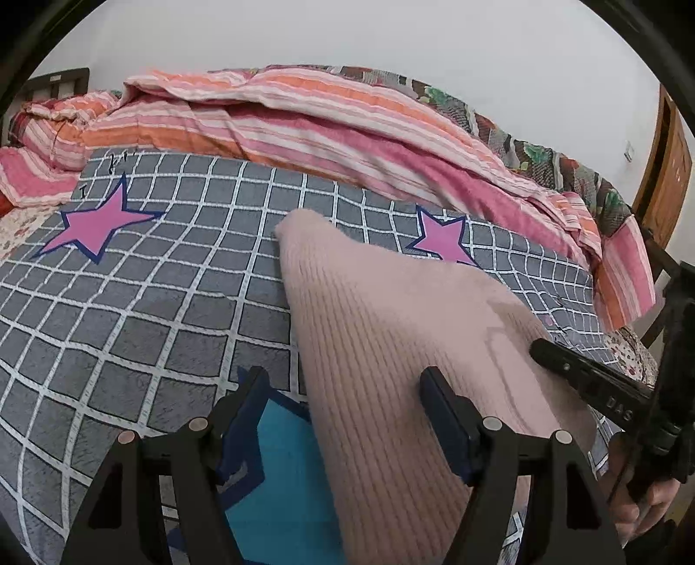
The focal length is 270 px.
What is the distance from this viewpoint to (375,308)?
6.19 inches

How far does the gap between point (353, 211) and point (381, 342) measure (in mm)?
252

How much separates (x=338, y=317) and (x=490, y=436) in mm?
102

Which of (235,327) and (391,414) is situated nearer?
(391,414)

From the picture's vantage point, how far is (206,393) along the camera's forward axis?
0.128m

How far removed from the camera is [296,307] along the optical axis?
0.165m

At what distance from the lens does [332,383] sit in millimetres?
120

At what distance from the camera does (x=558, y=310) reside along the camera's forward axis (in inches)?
13.26

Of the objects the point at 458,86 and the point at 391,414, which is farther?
the point at 458,86

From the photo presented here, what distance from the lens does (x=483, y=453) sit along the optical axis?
0.063 meters

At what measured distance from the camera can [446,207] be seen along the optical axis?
0.383m

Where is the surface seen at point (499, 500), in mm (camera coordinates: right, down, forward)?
(37, 47, 42)

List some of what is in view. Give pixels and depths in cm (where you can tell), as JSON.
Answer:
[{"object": "wooden door", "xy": [664, 174]}, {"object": "grey checked bedspread", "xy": [129, 304], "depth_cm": 15.2}, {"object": "pale pink ribbed knit garment", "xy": [390, 347], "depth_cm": 13.3}]

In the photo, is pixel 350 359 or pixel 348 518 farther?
pixel 350 359

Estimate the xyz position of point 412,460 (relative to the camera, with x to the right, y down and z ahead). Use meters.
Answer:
(0.027, 0.063, 0.091)

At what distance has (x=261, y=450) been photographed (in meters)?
0.114

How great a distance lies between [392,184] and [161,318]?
1.126 feet

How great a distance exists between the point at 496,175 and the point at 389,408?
0.448 metres
